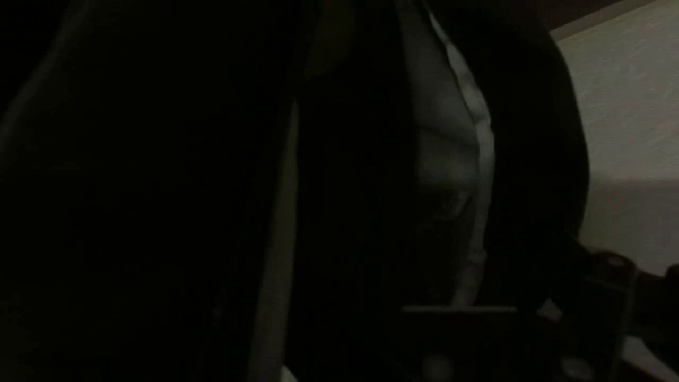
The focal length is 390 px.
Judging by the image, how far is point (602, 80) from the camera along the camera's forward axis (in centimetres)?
33.3

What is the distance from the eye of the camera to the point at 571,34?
332 millimetres

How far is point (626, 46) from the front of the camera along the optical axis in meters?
0.313

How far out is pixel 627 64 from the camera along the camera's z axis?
0.320m

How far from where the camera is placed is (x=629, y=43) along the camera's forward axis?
0.311 m

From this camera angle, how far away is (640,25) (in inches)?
11.83

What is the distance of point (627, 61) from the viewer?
31.9 cm

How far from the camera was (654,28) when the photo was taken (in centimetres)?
29.8
